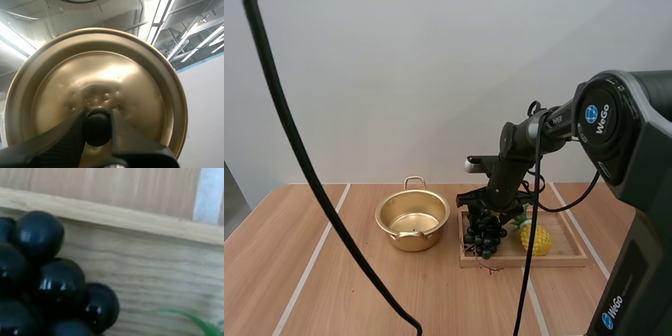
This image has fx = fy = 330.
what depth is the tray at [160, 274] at around 6.2 inches
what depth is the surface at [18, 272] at around 4.3 inches
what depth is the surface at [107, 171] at around 6.6 inches
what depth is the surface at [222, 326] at around 6.2 inches
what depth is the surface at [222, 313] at around 6.2 inches
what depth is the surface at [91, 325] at around 4.7 inches
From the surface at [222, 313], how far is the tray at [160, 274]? around 1.3 inches
